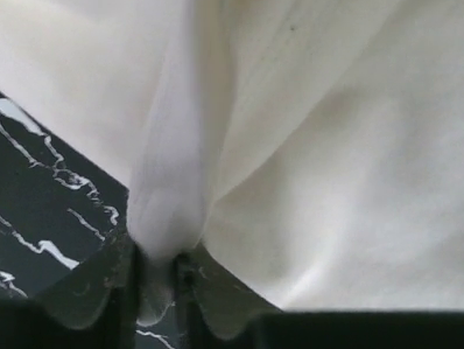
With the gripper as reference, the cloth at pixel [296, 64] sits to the right.
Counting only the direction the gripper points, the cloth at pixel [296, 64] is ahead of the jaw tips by 1 inch.
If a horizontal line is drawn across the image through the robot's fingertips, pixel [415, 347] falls below it.
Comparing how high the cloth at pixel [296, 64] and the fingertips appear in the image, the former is higher.
